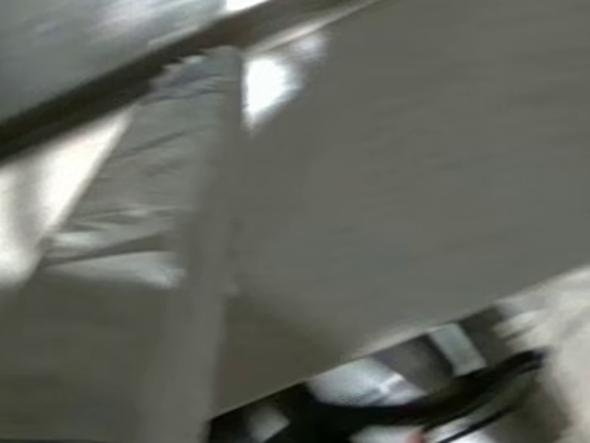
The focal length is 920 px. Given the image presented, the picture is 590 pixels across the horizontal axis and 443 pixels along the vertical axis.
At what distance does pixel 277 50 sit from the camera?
0.893 feet

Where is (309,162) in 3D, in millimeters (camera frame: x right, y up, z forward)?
(5, 18, 275)

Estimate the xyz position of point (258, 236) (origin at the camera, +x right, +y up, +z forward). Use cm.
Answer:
(-1.0, -0.4, 28.1)

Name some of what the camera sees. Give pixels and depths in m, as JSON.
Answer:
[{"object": "tabletop", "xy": [532, 100], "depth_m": 0.265}]

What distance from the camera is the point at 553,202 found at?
26.8 centimetres

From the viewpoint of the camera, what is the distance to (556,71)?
10.34 inches

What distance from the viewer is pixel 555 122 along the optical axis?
0.265 m

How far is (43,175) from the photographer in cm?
28.2

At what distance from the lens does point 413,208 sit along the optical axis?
273 mm

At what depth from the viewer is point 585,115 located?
263 millimetres

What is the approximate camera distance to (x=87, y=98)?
1.008 ft
